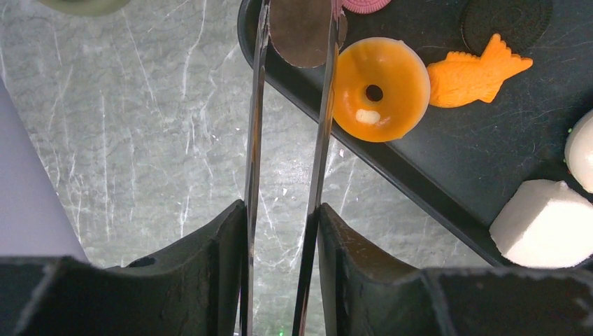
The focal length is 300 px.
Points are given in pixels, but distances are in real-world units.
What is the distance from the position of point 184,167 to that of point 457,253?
27.1 centimetres

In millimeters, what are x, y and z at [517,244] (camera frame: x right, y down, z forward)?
(155, 52, 209)

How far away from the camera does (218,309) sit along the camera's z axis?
0.084 m

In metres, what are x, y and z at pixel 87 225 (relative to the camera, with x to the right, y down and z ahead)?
(-0.273, 0.073, 0.392)

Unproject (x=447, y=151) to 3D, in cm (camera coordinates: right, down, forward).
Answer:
(11.7, -1.4, 23.2)

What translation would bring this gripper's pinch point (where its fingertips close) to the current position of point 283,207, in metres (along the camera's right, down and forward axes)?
(-0.006, 0.019, 0.146)

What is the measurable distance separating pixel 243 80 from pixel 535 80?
0.211 m

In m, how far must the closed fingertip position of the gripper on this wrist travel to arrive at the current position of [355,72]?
0.103

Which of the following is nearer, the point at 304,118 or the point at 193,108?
the point at 304,118

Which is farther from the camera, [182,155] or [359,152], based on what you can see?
[182,155]

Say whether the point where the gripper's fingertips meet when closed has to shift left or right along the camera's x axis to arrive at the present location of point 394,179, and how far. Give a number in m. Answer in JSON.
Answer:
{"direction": "right", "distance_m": 0.080}

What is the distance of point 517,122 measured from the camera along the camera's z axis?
211 millimetres

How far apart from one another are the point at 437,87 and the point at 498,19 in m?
0.048

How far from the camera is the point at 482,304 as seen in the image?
3.2 centimetres

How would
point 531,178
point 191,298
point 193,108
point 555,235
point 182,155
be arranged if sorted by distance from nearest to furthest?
point 191,298 < point 555,235 < point 531,178 < point 193,108 < point 182,155

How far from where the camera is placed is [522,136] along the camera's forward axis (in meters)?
0.214

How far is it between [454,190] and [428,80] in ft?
0.337

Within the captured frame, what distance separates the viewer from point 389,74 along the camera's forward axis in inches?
7.36

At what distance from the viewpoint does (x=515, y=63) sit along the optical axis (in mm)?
178

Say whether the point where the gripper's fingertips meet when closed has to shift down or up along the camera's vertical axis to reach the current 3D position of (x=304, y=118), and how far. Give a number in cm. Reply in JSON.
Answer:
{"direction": "up", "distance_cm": 6.0}

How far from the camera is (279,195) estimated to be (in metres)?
0.291

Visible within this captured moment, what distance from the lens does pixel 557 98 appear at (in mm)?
199

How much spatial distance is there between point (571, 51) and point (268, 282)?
325 mm

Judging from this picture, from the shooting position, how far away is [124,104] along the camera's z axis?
0.976 feet

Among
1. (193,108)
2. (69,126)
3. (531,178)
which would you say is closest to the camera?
(531,178)

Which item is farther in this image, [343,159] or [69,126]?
[69,126]

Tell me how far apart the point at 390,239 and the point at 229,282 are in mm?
213
